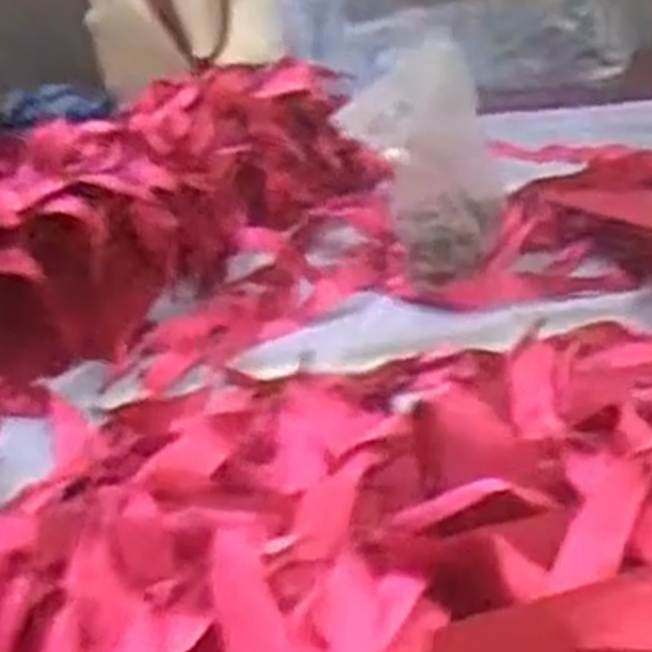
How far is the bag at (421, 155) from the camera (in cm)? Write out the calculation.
Opposite edges: (387, 68), (483, 262)
Physical span ≈ 15.1 cm
Span in pixels = √((483 − 387)² + (262 − 68)²) = 216 px
Focal length ≈ 1210 px
Depth = focal length × physical span ÷ span in pixels = 1210 × 15.1 ÷ 216 = 84.6 cm
